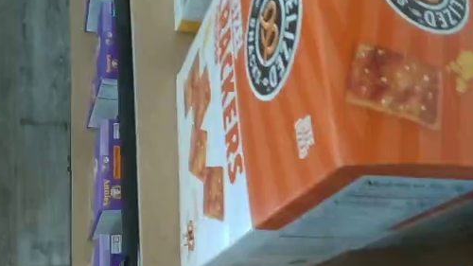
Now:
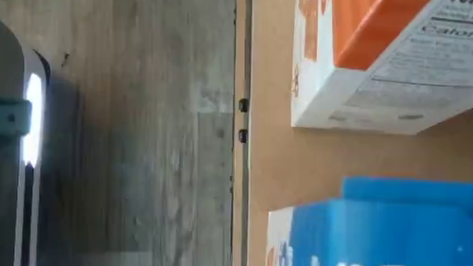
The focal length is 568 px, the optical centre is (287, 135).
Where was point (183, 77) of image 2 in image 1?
[10, 230]
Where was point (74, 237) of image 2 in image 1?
out of view
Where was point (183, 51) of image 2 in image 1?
[11, 202]
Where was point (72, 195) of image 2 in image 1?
out of view
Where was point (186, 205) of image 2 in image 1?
out of view
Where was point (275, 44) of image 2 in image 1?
[162, 202]
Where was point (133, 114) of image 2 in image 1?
out of view
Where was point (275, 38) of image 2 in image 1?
[162, 197]
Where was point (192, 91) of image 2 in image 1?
[20, 245]
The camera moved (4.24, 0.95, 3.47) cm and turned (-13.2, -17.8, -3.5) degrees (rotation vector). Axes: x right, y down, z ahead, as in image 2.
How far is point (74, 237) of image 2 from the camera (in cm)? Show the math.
Match in image 1: out of view, so can't triangulate
Depth by eye ~ 99.0 cm
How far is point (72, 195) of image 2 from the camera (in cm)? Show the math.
Match in image 1: out of view, so can't triangulate
Depth by eye ~ 100.1 cm
